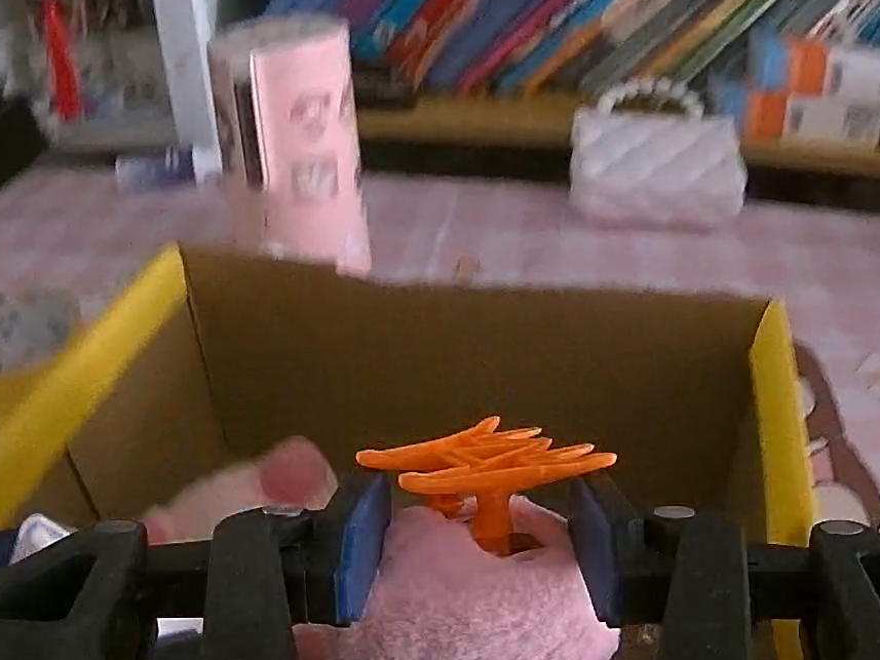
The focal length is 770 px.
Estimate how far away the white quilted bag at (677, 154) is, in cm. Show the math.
Physical span ≈ 12.3 cm
Endpoints: (572, 149), (742, 158)
Span in pixels = √((742 − 572)² + (158 − 149)²) = 170 px
Depth = focal length × physical span / span in pixels = 770 × 12.3 / 170 = 55.7 cm
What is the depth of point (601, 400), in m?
0.291
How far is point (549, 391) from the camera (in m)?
0.294
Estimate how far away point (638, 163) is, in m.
0.520
